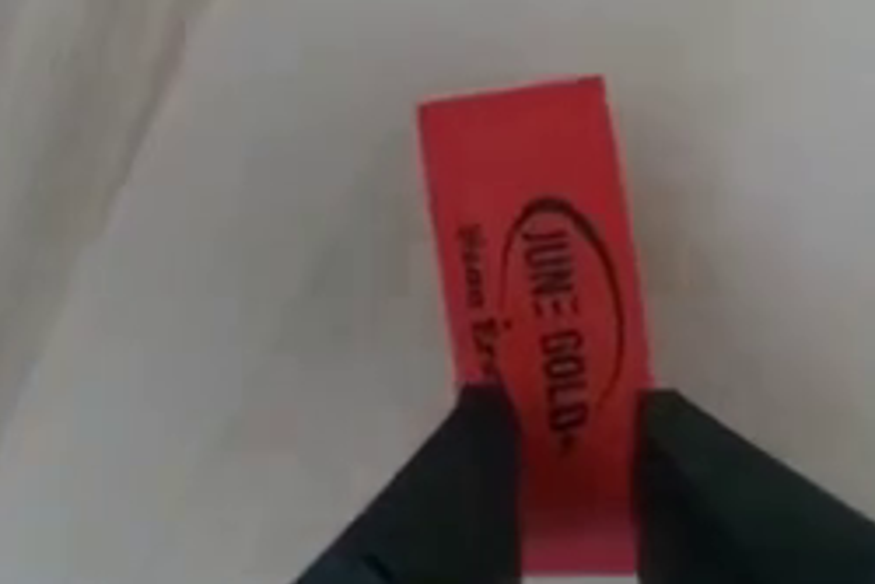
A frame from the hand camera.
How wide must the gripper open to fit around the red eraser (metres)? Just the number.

0.017

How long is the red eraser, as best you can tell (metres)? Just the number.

0.043

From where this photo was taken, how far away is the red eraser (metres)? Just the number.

0.098

